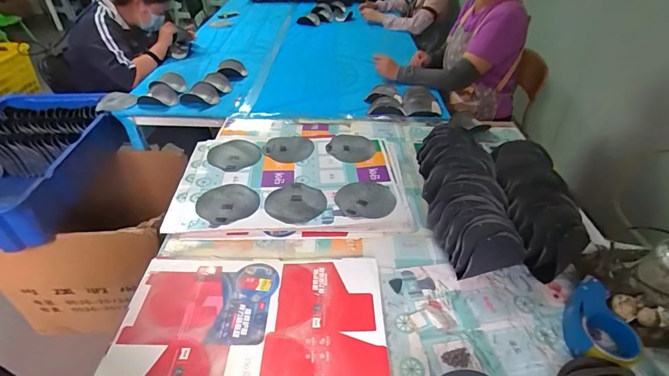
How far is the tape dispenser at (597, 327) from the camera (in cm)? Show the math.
Edge pixels: (581, 281), (637, 362)
Actual size ≈ 17.2 cm
Size in pixels = √((637 - 581)² + (362 - 281)²) = 98 px
Focal length ≈ 370 px
Distance = focal length × actual size / size in pixels = 370 × 17.2 / 98 = 64.9 cm
